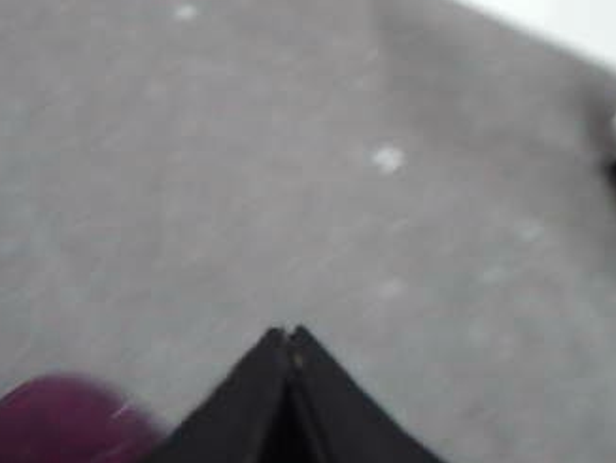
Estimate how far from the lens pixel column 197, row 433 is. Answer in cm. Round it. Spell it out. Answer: Ten centimetres
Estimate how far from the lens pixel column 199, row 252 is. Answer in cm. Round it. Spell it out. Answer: Thirty-five centimetres
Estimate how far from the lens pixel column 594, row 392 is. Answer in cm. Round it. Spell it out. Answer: Forty centimetres
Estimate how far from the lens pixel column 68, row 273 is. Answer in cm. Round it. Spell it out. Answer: Thirty centimetres
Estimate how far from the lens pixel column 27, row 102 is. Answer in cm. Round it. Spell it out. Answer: Thirty-seven centimetres
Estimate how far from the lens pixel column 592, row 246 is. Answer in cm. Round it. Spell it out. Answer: Fifty-two centimetres
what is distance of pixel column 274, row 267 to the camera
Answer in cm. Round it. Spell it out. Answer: Thirty-six centimetres
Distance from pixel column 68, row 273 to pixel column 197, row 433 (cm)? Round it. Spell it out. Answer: Twenty-two centimetres
